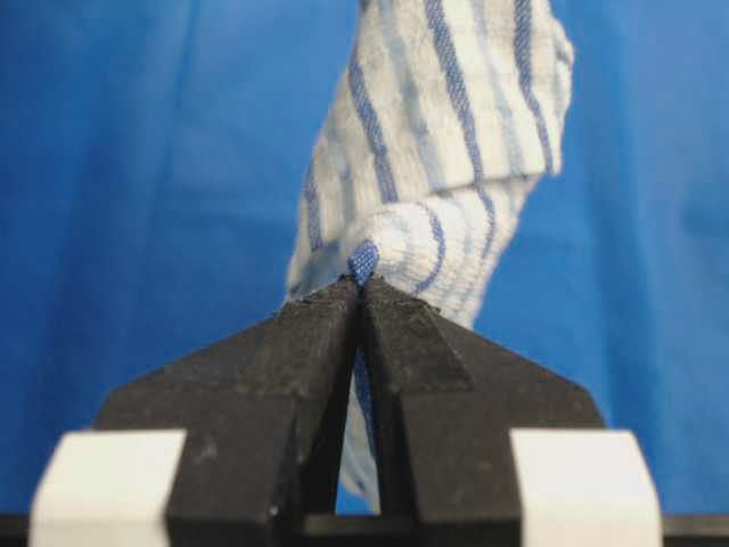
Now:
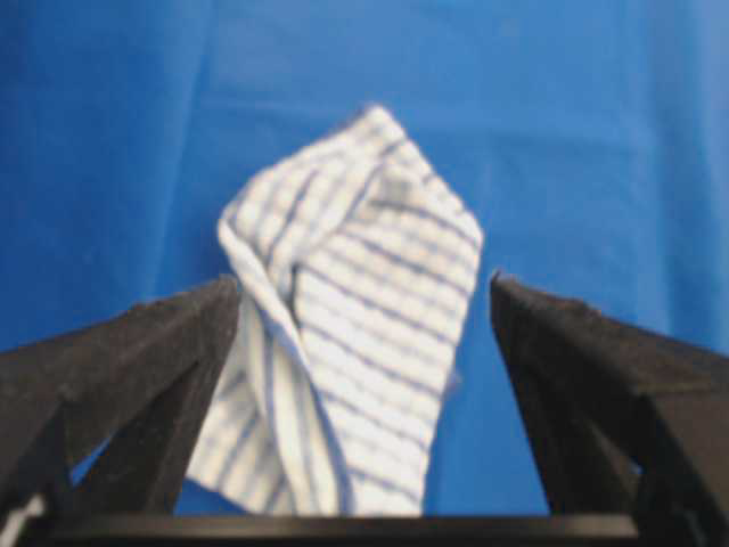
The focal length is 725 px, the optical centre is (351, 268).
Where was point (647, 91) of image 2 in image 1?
[581, 193]
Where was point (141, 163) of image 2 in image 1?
[105, 271]
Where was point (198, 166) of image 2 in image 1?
[160, 273]
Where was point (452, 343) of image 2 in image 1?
hidden
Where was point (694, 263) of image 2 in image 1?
[632, 354]
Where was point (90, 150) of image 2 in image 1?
[55, 260]
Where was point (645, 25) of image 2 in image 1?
[576, 132]
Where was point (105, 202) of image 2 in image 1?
[69, 309]
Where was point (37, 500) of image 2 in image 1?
on the gripper
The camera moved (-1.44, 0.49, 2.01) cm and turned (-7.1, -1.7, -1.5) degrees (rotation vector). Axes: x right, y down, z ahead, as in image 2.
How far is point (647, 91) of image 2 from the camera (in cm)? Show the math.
In image 1: (581, 193)
Lens distortion: small
Corrected for the turn = (581, 193) rotated by (7.1, 1.7, 1.5) degrees = (613, 106)
Disparity in x = 613 - 647 = -34 px
Pixels from centre = 613 - 351 = 262 px
Depth = (focal length · move right - pixels from centre · move ahead) / disparity = (725 · (-1.44) - 262 · 2.01) / (-34) = (-1044 - 526.62) / (-34) = -1570.62 / (-34) = 46.2 cm
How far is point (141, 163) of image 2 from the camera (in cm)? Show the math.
In image 1: (105, 271)
Lens distortion: small
Corrected for the turn = (105, 271) rotated by (7.1, 1.7, 1.5) degrees = (128, 175)
Disparity in x = 128 - 141 = -13 px
Pixels from centre = 128 - 351 = -223 px
Depth = (focal length · move right - pixels from centre · move ahead) / disparity = (725 · (-1.44) - (-223) · 2.01) / (-13) = (-1044 - (-448.23)) / (-13) = -595.77 / (-13) = 45.8 cm
